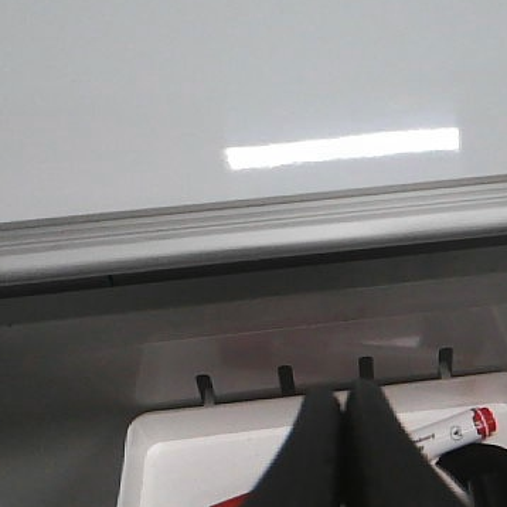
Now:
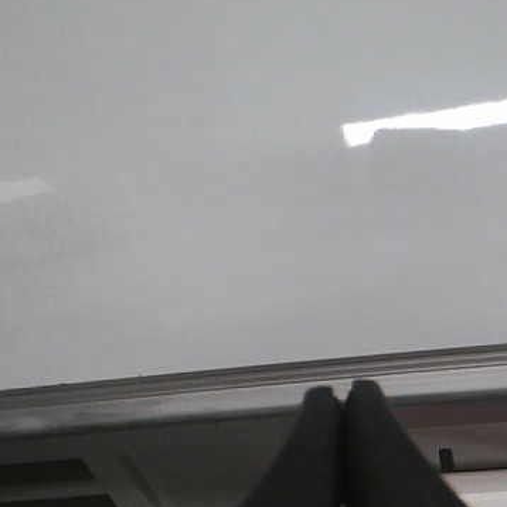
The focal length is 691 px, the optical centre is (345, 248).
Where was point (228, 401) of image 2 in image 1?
[8, 261]
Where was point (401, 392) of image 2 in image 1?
[218, 248]
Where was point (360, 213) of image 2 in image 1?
[171, 37]
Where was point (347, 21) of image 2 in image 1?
out of view
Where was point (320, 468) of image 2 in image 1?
on the gripper
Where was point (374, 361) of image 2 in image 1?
[188, 214]
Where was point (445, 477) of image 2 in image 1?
[285, 401]
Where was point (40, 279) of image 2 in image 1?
out of view
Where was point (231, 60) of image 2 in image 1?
out of view
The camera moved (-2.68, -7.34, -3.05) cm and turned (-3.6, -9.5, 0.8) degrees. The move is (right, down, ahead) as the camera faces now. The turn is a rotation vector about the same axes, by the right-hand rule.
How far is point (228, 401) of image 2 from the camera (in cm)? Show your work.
Same point in image 1: (8, 261)
Lens distortion: small
With the camera's turn undone = (8, 261) rotated by (3.6, 9.5, -0.8) degrees = (140, 222)
Parallax in y = 222 - 401 = -179 px
Pixels from centre = 222 - 248 = -26 px
Depth = (focal length · move down - pixels from centre · move ahead) / parallax = (691 · (-7.34) - (-26) · (-3.05)) / (-179) = (-5071.94 - 79.3) / (-179) = -5151.24 / (-179) = 28.8 cm
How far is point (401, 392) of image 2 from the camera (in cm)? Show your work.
Same point in image 1: (218, 248)
Lens distortion: small
With the camera's turn undone = (218, 248) rotated by (3.6, 9.5, -0.8) degrees = (334, 206)
Parallax in y = 206 - 392 = -186 px
Pixels from centre = 206 - 248 = -42 px
Depth = (focal length · move down - pixels from centre · move ahead) / parallax = (691 · (-7.34) - (-42) · (-3.05)) / (-186) = (-5071.94 - 128.1) / (-186) = -5200.04 / (-186) = 28.0 cm
